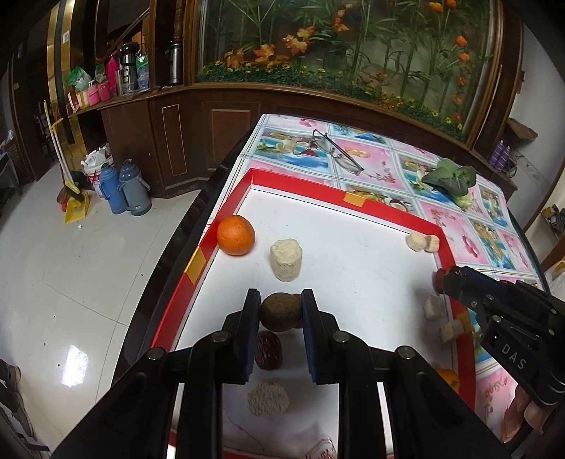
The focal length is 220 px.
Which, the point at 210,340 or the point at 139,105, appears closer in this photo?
the point at 210,340

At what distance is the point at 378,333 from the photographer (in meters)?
0.149

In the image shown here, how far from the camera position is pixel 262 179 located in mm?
234

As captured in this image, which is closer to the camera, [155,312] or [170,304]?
[170,304]

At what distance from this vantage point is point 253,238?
17.3 cm

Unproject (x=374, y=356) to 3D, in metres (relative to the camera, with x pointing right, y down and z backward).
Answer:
(0.035, 0.043, -0.066)

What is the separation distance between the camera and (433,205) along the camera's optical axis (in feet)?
0.992

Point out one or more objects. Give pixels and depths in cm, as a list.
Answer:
- brown kiwi (281, 313): 10.7 cm
- tray (300, 185): 23.1 cm

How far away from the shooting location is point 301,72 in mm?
859

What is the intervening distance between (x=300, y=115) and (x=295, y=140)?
769 millimetres

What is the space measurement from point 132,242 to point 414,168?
1.292 metres

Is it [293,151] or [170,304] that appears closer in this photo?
[170,304]

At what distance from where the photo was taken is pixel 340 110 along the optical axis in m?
0.933

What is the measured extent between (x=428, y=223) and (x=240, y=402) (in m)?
0.265

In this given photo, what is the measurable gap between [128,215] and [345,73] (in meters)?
1.509

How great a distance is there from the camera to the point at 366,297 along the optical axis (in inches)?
6.69

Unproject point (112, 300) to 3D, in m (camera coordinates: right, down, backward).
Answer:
(-0.800, 0.292, -0.787)

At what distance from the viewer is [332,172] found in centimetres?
31.5
